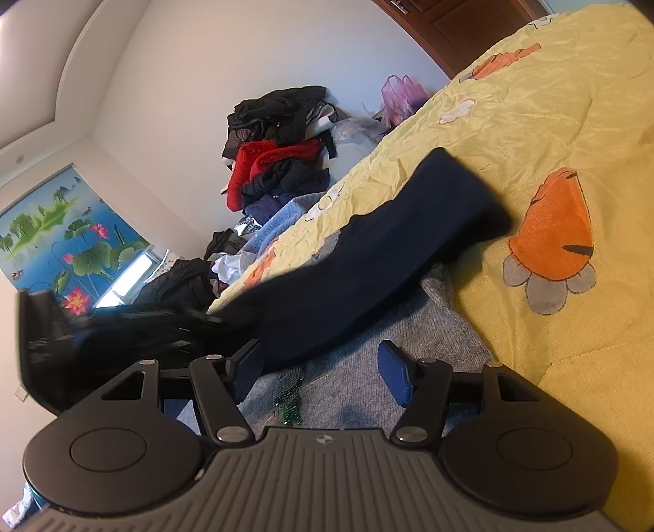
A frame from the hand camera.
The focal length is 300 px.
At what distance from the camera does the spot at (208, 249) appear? 108.3in
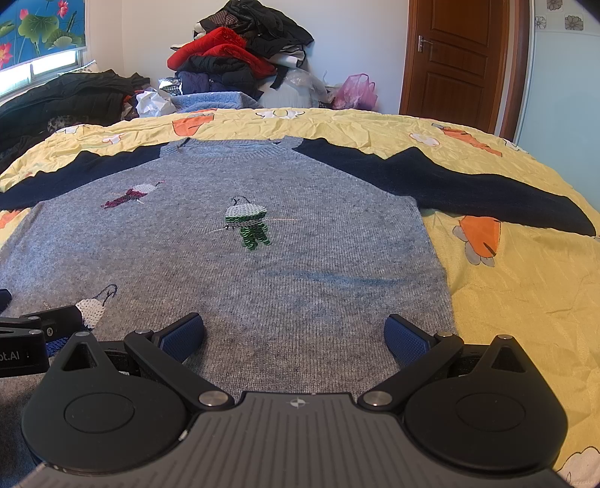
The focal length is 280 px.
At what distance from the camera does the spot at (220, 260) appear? 7.2in
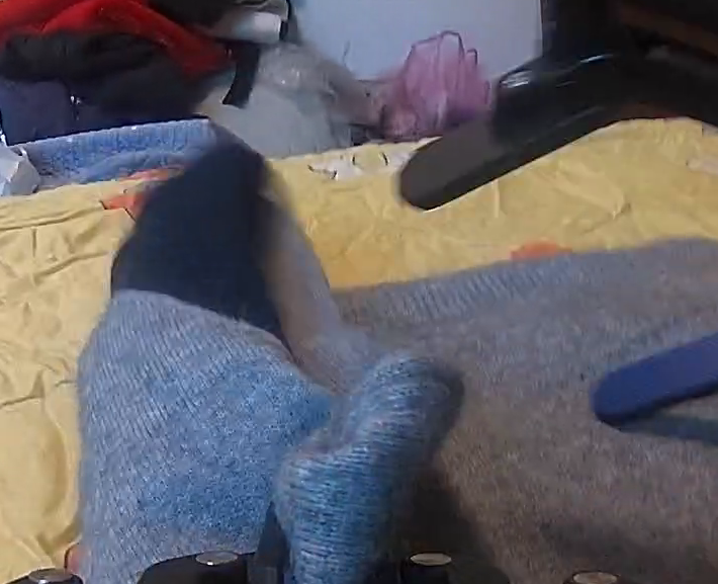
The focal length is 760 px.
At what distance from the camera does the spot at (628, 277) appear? 13.3in
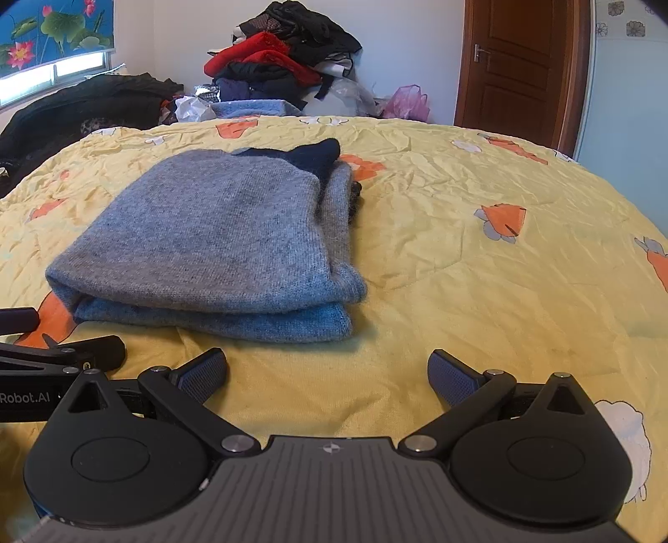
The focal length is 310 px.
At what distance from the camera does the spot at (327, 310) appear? 5.9in
